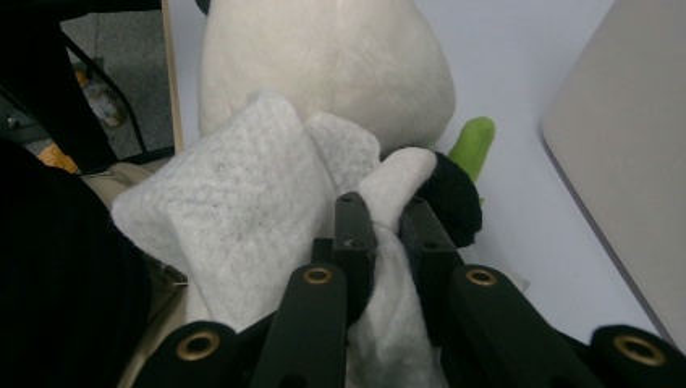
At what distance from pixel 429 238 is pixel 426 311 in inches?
0.65

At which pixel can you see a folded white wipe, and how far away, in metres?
(235, 210), 0.096 metres

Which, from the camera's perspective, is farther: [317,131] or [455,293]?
[317,131]

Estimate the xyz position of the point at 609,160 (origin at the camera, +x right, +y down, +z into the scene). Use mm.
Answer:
(167, -21, 218)

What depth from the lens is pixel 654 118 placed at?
0.600 feet

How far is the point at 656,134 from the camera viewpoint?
184 millimetres

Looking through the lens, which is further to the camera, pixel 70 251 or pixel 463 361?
pixel 70 251

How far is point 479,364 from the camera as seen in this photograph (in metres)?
0.058

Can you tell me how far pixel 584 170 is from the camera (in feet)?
0.790

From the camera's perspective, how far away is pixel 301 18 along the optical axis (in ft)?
0.474

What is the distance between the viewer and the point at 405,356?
73 millimetres

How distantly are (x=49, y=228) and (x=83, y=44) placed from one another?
145.6 cm

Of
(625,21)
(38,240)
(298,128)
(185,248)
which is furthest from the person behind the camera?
(38,240)

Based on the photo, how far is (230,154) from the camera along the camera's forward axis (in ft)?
0.336

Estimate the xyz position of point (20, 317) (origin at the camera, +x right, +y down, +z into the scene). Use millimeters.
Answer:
(-231, 89, 251)

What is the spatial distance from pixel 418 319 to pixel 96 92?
129.3 centimetres

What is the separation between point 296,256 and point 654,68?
0.204 meters

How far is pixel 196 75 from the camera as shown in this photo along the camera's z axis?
0.335 meters
